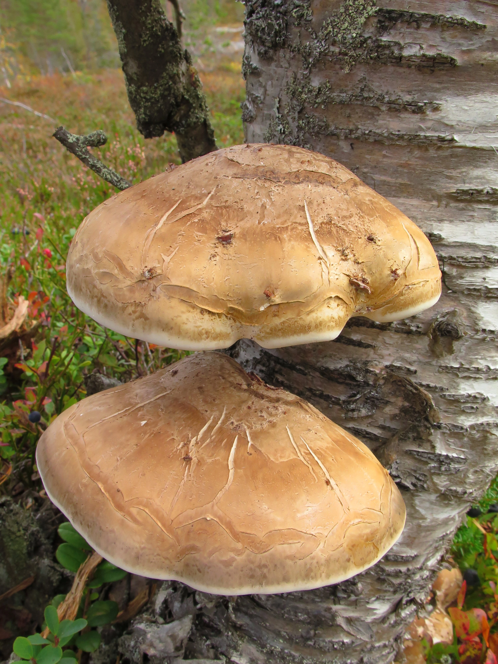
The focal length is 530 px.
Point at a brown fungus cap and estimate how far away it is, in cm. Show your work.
Pixel: (250, 253)
Opposite edges: (70, 258), (431, 248)
Span in pixels = √((431 − 70)² + (258 − 248)²) = 361 px
Actual span ≈ 13.6 cm
Distance = focal length × actual span ÷ span in pixels = 530 × 13.6 ÷ 361 = 20.0 cm
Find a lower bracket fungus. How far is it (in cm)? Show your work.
Pixel: (220, 482)
Opposite edges: (39, 442), (403, 522)
Span in pixels = √((403 − 39)² + (522 − 442)²) = 373 px
Actual span ≈ 15.1 cm
Distance = focal length × actual span ÷ span in pixels = 530 × 15.1 ÷ 373 = 21.5 cm
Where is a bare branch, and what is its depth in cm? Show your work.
Pixel: (88, 157)
Opposite edges: (58, 127), (127, 188)
Span in pixels = √((127 − 58)² + (188 − 127)²) = 92 px
Actual span ≈ 4.8 cm
Distance = focal length × actual span ÷ span in pixels = 530 × 4.8 ÷ 92 = 27.7 cm
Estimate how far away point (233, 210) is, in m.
0.202
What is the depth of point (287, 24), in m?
0.259
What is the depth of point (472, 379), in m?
0.266
